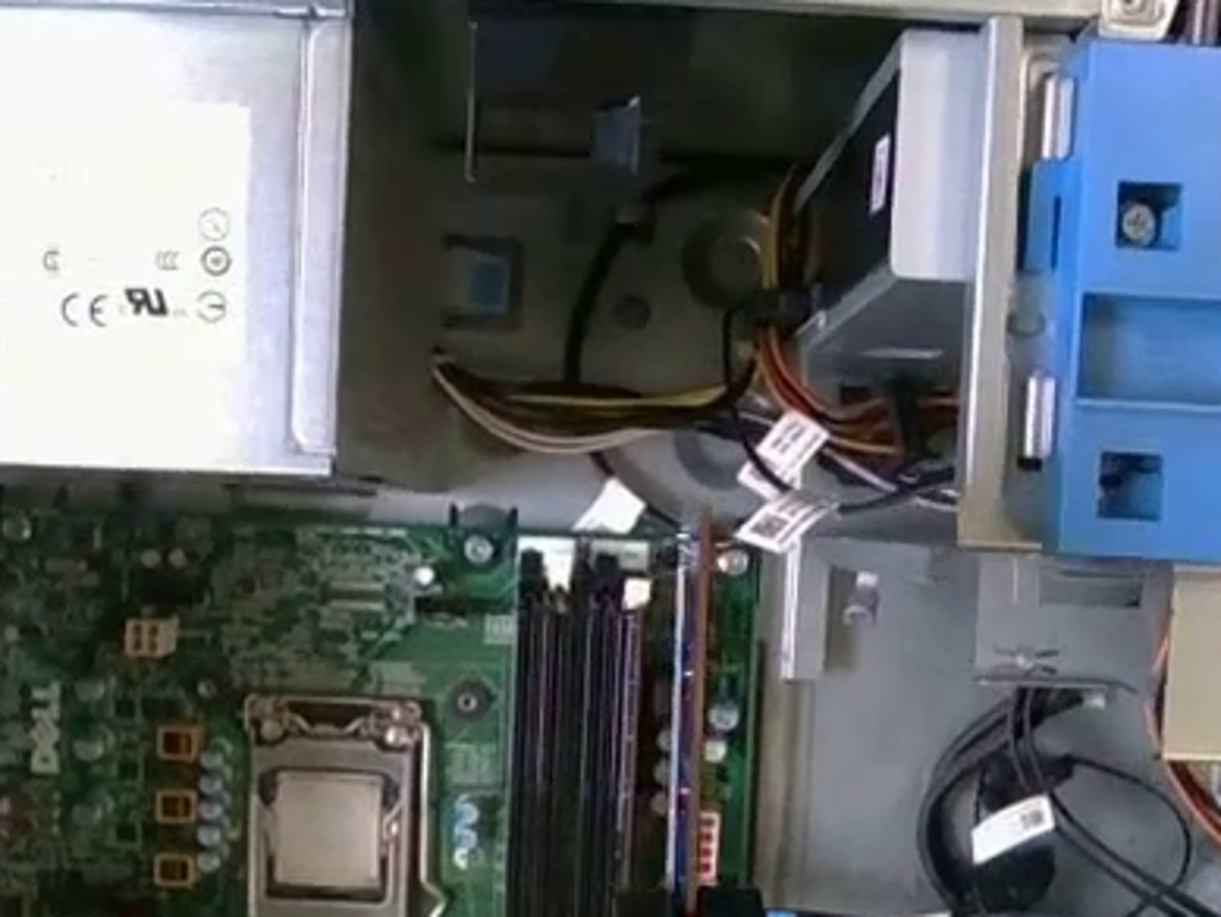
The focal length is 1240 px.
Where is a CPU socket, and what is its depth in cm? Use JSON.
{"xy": [334, 764], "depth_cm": 35.4}
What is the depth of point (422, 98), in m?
0.294
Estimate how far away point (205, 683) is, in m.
0.356
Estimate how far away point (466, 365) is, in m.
0.359
